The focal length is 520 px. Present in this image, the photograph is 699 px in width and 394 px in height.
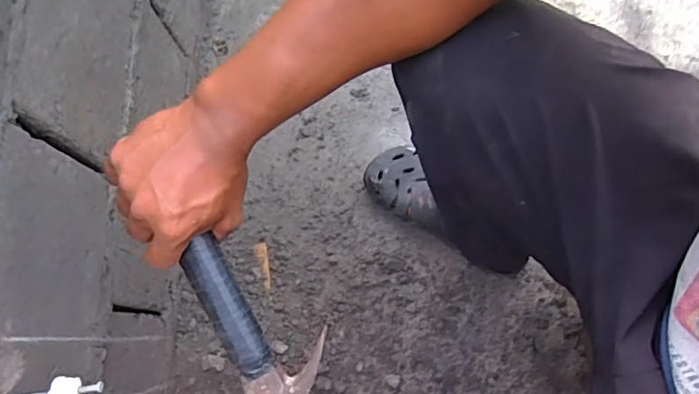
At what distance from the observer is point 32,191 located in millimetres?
443

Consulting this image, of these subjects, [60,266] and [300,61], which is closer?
[300,61]

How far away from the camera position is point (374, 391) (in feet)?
2.552

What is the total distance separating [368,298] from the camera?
2.679 ft

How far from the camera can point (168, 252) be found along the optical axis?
15.81 inches

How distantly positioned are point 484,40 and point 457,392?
1.908 feet

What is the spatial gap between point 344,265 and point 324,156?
0.612 feet

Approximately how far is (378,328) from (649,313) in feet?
1.476

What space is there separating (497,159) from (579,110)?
69 mm

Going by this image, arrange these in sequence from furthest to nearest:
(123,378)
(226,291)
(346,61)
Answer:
(123,378) > (226,291) > (346,61)

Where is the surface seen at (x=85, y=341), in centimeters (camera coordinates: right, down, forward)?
(-26.4, 14.5, 52.3)

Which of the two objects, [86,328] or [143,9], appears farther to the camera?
[143,9]

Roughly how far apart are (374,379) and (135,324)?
35.1 centimetres

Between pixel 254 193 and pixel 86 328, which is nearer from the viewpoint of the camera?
pixel 86 328

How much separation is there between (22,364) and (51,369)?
0.032m

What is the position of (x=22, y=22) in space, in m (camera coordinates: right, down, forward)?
(-0.271, -0.145, 0.437)

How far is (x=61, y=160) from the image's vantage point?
493 millimetres

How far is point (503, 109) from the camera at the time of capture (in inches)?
14.90

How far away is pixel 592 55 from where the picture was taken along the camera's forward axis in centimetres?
39.0

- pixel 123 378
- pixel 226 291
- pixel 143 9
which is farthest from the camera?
pixel 143 9

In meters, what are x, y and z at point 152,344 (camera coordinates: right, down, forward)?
(-0.259, 0.195, 0.691)

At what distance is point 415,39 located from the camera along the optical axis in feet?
1.166

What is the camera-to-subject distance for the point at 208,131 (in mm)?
386
